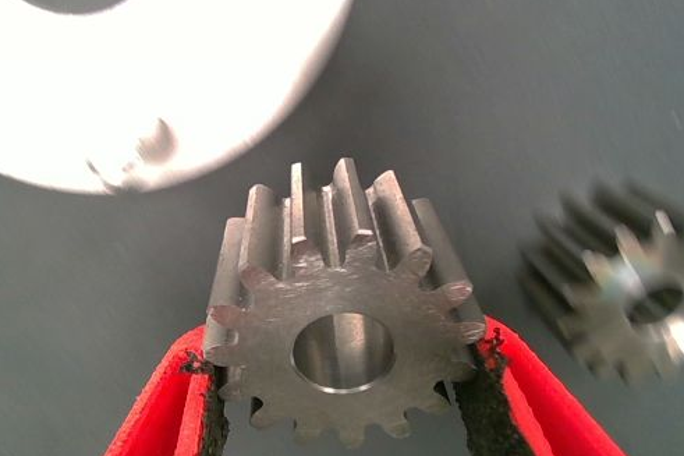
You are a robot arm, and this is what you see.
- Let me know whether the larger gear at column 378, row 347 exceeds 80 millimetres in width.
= Nope
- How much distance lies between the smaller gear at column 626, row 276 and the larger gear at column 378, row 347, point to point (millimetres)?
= 93
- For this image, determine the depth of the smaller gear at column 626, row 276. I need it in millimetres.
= 140
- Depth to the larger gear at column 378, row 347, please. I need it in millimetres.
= 84
